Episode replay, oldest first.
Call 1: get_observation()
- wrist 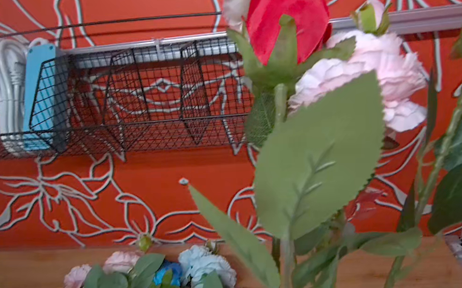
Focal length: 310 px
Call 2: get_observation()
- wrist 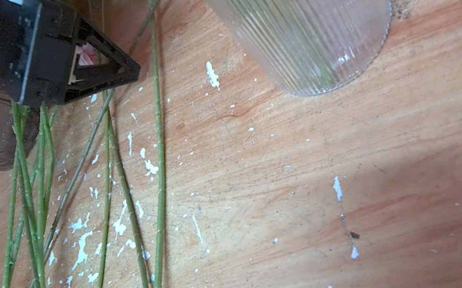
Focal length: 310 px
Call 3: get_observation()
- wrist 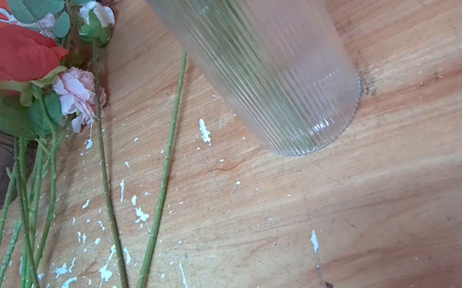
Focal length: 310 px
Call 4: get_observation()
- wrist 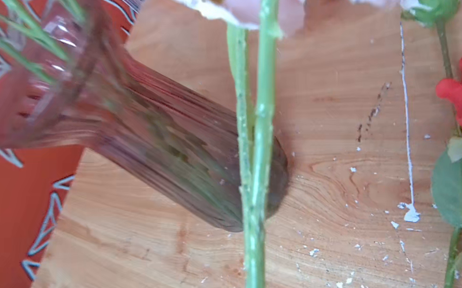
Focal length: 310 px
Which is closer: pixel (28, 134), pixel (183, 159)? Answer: Pixel (28, 134)
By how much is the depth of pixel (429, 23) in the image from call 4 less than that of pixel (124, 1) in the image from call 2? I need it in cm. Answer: 13.5 cm
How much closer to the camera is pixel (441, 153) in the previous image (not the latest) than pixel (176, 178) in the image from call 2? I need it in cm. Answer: 8.2 cm
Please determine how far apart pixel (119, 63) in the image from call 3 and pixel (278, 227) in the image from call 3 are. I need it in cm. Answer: Around 32.0 cm
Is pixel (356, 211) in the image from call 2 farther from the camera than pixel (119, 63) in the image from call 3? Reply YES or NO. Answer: NO
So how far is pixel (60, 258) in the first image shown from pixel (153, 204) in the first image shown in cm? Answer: Around 24.0 cm
